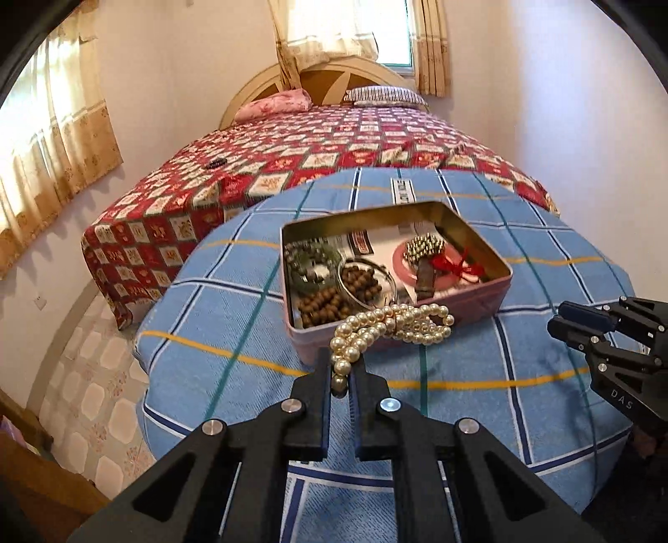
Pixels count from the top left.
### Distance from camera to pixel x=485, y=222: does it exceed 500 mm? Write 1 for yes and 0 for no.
0

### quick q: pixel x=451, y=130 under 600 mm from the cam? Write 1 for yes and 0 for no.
0

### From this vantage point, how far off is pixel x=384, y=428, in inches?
The depth is 3 in.

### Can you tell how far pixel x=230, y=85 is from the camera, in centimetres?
Approximately 171 cm.

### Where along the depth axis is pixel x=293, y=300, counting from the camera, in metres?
The camera is 0.25 m from pixel x=293, y=300.

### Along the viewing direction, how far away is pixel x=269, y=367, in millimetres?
I'd estimate 198 mm.

